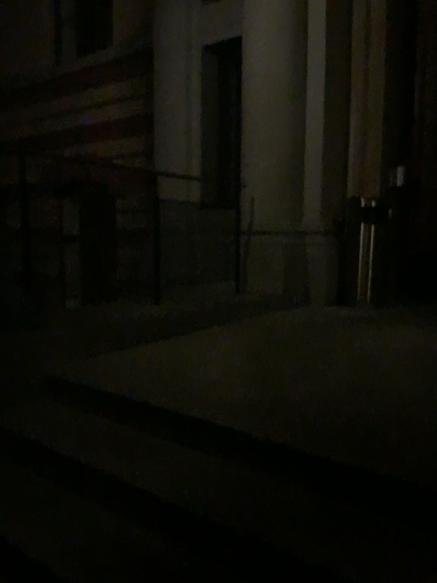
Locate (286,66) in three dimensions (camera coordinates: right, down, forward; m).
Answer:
(0.66, -2.08, 4.66)

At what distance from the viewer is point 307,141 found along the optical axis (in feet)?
15.6

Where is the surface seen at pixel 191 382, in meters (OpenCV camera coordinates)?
(-0.12, 0.45, 2.29)

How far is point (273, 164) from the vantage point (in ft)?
15.5

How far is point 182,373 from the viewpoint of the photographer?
2459 mm

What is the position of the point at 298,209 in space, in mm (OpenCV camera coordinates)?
(799, -749, 4867)

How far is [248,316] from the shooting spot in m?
3.89

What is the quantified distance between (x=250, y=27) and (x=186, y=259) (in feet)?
7.47

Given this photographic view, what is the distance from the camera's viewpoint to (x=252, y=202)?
472 cm

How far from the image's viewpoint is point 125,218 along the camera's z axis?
351 centimetres

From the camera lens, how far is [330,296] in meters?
4.67

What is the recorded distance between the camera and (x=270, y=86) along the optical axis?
462cm

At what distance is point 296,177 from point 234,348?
2.46 m

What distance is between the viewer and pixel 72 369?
2.55 m

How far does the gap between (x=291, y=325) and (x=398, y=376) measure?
4.16ft
